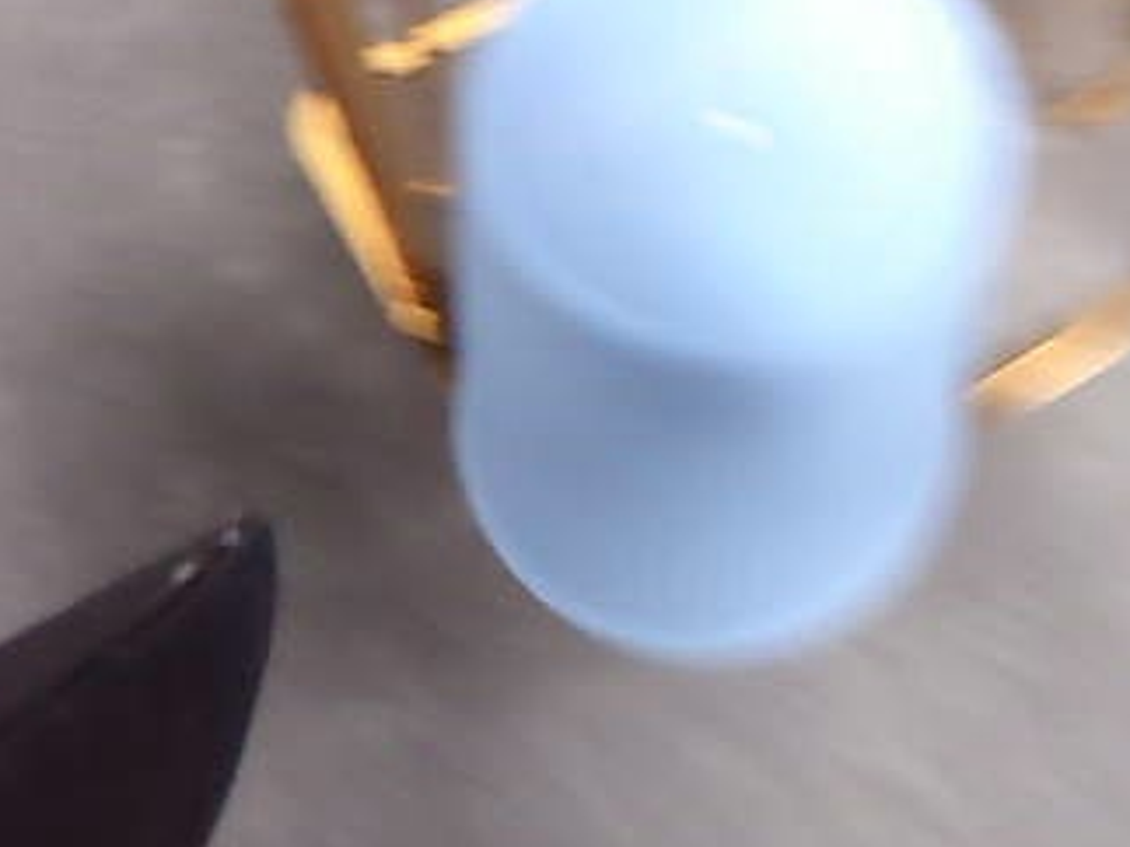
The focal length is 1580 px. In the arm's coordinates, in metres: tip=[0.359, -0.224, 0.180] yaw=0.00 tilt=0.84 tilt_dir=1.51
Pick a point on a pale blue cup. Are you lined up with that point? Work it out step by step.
Pale blue cup: at (746, 124)
Spot straight below the gripper: (742, 832)
Offset right in the picture ~ -0.004 m
Offset up in the picture ~ 0.054 m
Picture right, in the arm's axes = (cos(yaw), sin(yaw)) = (cos(0.00), sin(0.00)) = (1.000, 0.000)
Picture up, in the arm's axes = (-sin(yaw), cos(yaw)) = (0.000, 1.000)
Move = offset right * picture right + offset up * picture up = -0.004 * (1.000, 0.000) + 0.054 * (0.000, 1.000) = (-0.004, 0.054) m
Goal = tip + move = (0.359, -0.224) + (-0.004, 0.054) = (0.355, -0.170) m
Distance to move = sqrt((-0.004)**2 + 0.054**2) = 0.054 m
Lined up (within 0.02 m)? 0.054 >= 0.02, so no
